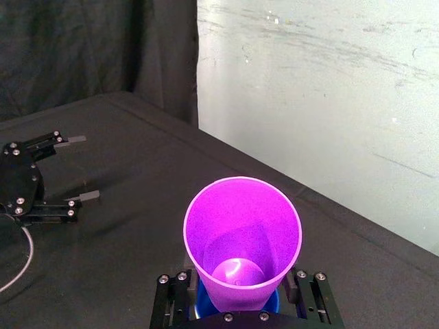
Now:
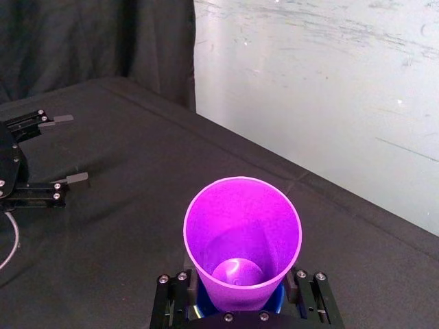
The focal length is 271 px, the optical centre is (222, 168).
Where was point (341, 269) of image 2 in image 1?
[335, 282]
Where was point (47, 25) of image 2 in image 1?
[59, 45]
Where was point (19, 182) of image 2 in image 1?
[36, 200]
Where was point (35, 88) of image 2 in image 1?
[45, 103]
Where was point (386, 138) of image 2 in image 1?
[382, 154]
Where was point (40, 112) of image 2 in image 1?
[55, 133]
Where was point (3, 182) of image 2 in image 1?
[22, 200]
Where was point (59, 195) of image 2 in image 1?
[73, 211]
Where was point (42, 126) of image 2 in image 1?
[57, 146]
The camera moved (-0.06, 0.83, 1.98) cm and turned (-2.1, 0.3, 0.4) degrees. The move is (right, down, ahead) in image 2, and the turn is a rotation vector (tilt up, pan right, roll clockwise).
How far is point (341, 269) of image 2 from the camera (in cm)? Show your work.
Same point in image 1: (335, 282)
Lens distortion: small
With the camera's turn undone = (335, 282) rotated by (2.1, -0.3, -0.4) degrees = (332, 269)
Parallax in x = 332 - 341 = -9 px, too small to triangulate
Estimated depth ~ 29.5 cm
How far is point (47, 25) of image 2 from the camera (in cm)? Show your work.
Same point in image 1: (59, 45)
Lens distortion: small
With the camera's turn undone = (59, 45) rotated by (2.1, -0.3, -0.4) degrees = (53, 34)
Parallax in y = 34 - 25 = 9 px, too small to triangulate
Estimated depth ~ 56.6 cm
